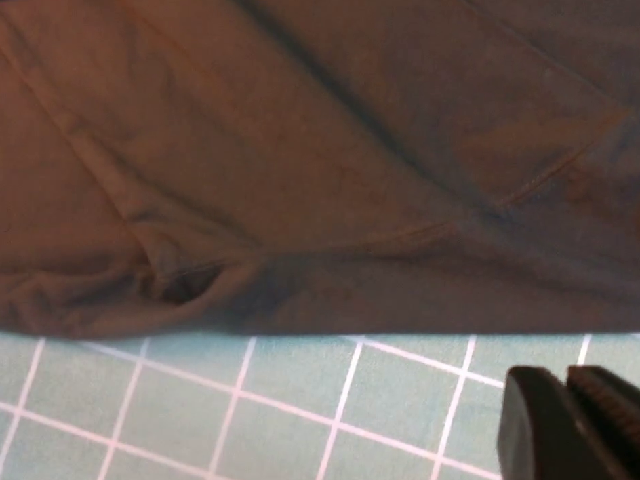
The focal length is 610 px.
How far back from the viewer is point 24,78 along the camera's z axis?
0.314m

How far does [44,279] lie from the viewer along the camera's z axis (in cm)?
29.7

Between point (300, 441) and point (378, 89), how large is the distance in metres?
0.174

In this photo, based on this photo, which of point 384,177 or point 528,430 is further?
point 384,177

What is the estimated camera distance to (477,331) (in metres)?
0.280

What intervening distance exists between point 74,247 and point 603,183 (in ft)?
0.838

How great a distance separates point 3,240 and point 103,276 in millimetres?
53

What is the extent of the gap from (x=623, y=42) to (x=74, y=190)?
0.279 meters

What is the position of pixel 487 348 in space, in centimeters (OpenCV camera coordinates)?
(7.7, 5.0, 28.0)

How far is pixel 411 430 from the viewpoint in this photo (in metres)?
0.278

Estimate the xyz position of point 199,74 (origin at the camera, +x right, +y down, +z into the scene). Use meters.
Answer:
(-0.061, -0.084, 0.316)

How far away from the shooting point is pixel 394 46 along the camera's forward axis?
1.019ft

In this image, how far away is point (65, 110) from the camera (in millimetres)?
310

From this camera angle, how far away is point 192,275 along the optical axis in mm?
291

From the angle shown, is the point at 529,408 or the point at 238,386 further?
the point at 238,386

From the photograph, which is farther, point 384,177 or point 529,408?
point 384,177

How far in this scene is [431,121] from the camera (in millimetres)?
304

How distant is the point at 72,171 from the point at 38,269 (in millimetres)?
50

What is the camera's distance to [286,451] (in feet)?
0.922

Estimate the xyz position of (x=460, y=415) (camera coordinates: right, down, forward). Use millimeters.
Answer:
(64, 80, 277)

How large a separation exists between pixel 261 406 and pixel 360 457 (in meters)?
0.051
